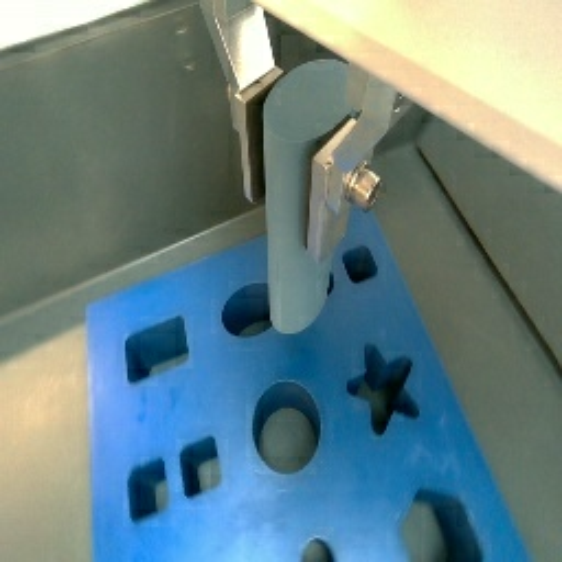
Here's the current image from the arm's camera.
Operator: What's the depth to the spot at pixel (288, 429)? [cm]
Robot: 25.9
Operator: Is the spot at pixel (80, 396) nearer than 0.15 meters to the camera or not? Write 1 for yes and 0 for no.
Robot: 0
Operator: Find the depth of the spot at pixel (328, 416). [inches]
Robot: 8.5
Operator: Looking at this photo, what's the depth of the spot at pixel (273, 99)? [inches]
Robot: 4.8
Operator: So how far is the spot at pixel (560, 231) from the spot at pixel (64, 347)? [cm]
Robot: 41.7
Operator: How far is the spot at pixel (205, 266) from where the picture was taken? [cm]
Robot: 26.5
